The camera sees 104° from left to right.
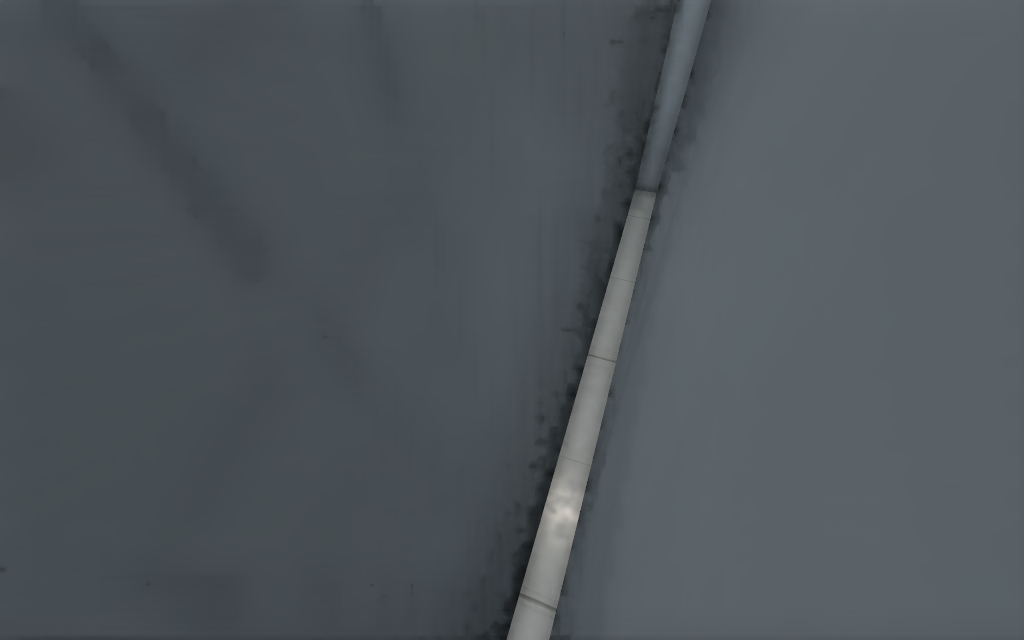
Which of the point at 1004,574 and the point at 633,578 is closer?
the point at 1004,574

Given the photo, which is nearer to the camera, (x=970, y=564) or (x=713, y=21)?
(x=970, y=564)

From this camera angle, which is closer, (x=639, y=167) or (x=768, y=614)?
(x=768, y=614)

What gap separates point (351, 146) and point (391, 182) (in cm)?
1.3

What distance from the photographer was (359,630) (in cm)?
11.5

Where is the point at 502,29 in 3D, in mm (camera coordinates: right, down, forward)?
(-3, -77, 107)

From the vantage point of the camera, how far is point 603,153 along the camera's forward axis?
37.0cm

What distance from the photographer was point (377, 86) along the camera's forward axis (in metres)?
0.067

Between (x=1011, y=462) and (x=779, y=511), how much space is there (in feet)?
0.129

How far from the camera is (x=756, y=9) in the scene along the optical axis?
9.10 inches

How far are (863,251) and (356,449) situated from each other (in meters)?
0.100

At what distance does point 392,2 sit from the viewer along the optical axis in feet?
0.216

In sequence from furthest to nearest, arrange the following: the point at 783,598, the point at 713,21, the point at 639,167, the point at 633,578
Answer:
the point at 639,167 → the point at 713,21 → the point at 633,578 → the point at 783,598

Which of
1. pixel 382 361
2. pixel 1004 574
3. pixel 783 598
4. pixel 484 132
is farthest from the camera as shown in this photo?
pixel 484 132

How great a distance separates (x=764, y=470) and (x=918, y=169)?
5.3cm

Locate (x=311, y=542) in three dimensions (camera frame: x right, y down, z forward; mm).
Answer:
(-41, 45, 82)

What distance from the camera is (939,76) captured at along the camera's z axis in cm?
5.4

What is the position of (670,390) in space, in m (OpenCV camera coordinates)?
(0.075, 0.034, 0.192)

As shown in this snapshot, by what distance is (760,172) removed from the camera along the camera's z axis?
132 millimetres

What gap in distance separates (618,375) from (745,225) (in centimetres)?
66.0

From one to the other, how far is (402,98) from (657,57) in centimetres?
93.0

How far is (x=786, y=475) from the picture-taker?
67 mm

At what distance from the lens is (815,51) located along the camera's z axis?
0.356 feet
